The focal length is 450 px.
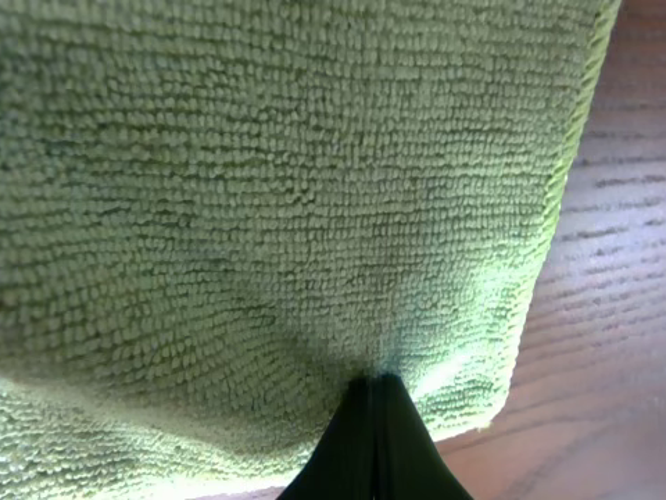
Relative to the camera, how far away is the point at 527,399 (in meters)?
0.12

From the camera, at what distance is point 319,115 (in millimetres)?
63

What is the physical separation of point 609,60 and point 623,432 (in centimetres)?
13.3

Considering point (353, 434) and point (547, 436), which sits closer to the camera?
point (353, 434)

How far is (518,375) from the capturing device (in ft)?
0.36

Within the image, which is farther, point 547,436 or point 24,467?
point 547,436

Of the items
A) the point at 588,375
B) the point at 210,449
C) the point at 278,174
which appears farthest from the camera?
the point at 588,375

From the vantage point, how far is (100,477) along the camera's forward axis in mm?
85

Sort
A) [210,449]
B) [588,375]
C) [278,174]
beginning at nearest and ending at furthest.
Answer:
1. [278,174]
2. [210,449]
3. [588,375]

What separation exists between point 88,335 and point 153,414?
0.75 inches

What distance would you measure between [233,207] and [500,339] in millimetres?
62

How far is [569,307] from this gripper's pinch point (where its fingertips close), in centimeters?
5.4

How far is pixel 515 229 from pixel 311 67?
47mm

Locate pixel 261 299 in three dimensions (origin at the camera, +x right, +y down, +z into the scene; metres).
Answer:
(-0.012, 0.008, 0.075)

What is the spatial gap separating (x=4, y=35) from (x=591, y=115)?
3.39 inches

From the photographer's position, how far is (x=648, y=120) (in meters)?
0.08

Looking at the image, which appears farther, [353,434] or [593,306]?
[593,306]

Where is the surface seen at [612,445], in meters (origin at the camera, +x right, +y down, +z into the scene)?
(0.099, 0.069, 0.150)

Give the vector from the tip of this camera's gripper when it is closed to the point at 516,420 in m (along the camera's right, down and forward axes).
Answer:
(0.044, 0.013, 0.027)

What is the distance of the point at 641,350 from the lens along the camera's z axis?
124 mm

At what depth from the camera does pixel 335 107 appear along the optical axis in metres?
0.06

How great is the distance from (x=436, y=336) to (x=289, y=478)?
0.05 meters

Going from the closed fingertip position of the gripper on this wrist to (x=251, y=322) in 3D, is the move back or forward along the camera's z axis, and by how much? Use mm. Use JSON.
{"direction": "back", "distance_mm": 17}

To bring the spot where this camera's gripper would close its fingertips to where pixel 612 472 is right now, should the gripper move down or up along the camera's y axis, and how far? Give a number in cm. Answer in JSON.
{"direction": "down", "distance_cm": 5.0}

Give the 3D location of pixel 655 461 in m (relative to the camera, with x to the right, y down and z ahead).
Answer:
(0.131, 0.086, 0.172)

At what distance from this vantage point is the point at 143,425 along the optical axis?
81mm

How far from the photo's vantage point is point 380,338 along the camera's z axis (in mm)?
85
